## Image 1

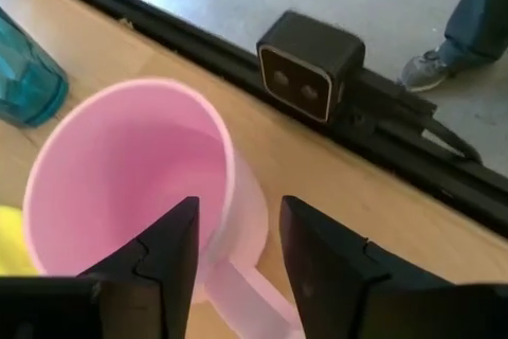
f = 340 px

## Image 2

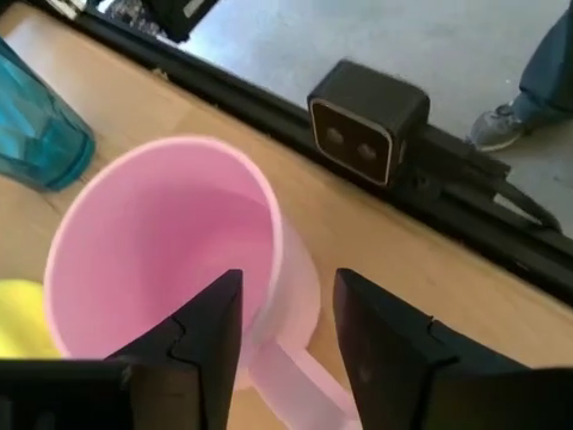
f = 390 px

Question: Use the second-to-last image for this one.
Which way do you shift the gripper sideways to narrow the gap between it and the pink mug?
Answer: Left

